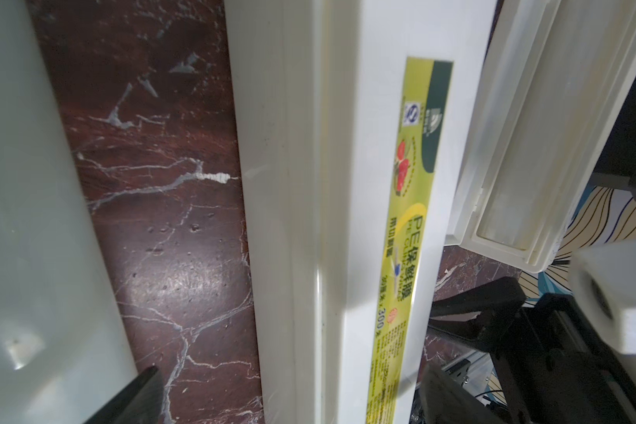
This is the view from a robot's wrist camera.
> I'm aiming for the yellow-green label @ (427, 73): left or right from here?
right
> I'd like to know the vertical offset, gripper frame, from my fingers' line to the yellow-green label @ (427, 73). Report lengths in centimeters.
up by 9.2 cm
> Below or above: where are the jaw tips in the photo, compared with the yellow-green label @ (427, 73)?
below
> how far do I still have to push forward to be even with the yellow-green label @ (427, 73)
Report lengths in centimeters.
4.3 cm
